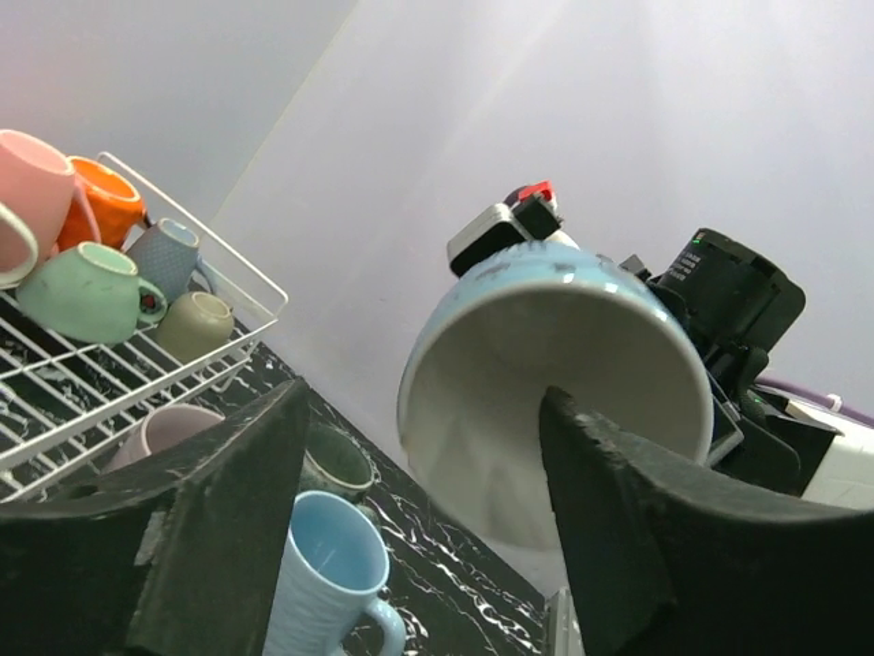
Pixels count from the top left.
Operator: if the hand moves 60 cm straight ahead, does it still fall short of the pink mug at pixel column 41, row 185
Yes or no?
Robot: No
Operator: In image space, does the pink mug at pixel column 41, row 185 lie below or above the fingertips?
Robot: The pink mug at pixel column 41, row 185 appears above the fingertips in the picture.
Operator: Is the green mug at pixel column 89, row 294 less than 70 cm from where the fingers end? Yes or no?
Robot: Yes
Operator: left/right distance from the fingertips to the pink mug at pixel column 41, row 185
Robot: Should be 30.9 cm to the left.
